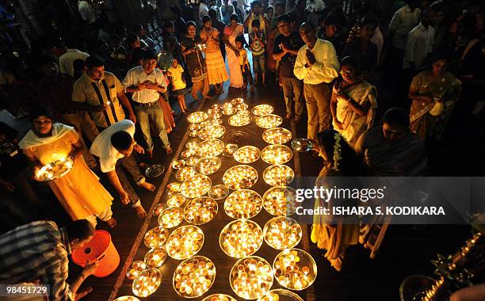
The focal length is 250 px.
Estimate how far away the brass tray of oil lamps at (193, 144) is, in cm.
566.4
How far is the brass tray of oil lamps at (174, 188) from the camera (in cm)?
465.6
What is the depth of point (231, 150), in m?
5.31
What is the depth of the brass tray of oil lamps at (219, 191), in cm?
442.6
